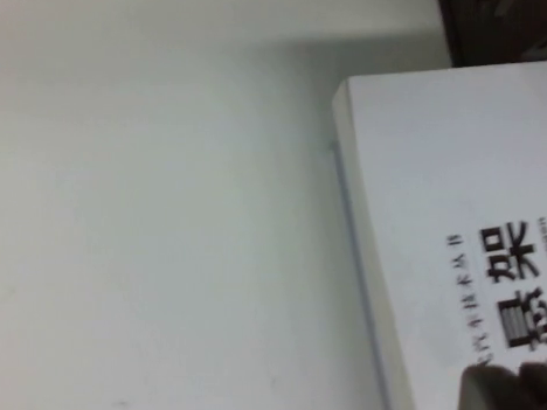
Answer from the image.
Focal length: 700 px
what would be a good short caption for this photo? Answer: white chinese-language book on a pale tabletop
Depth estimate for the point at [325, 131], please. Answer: That's 34.9cm.
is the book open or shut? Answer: shut
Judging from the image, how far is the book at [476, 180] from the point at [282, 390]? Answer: Just about 12.6cm.
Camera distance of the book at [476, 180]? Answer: Around 31.8cm.
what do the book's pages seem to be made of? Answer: they look like they're made of paper.
